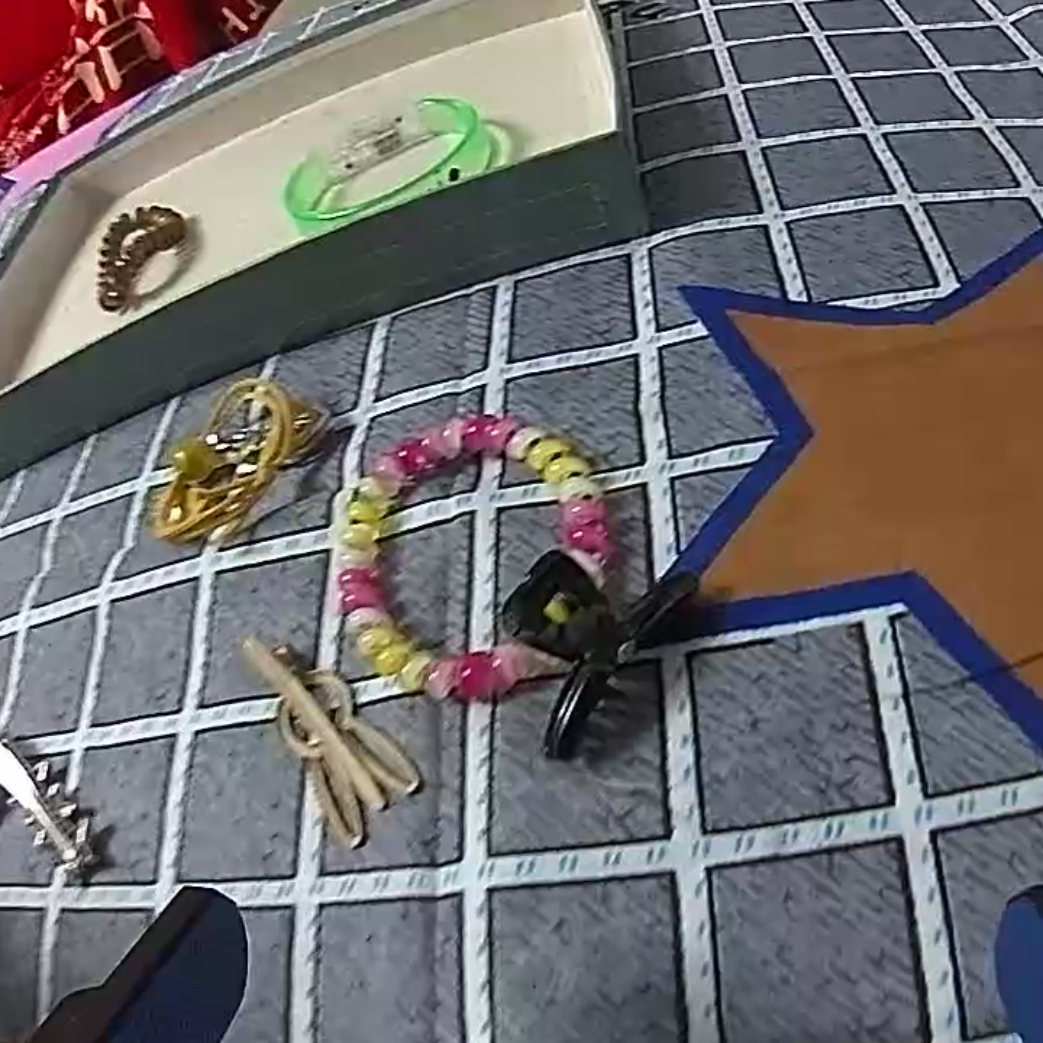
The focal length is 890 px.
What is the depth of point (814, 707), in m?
0.159
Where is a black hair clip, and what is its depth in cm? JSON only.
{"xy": [556, 612], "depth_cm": 16.1}
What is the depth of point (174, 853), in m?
0.179
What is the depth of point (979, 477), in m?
0.172
